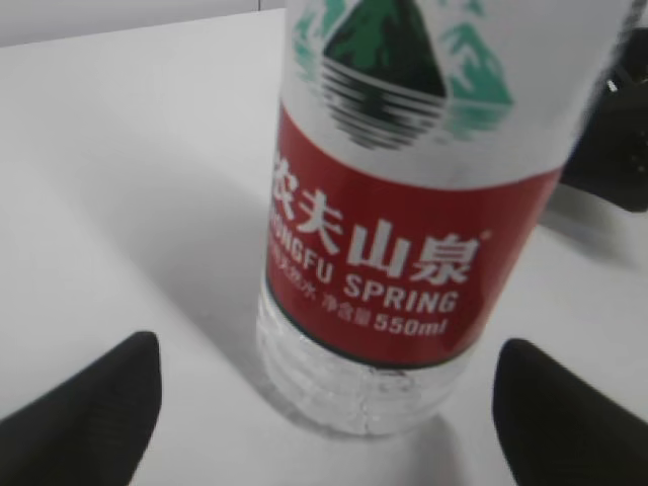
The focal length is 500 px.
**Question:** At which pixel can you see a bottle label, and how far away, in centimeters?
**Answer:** (406, 254), 9.3 centimeters

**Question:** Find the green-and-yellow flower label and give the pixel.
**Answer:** not in the image

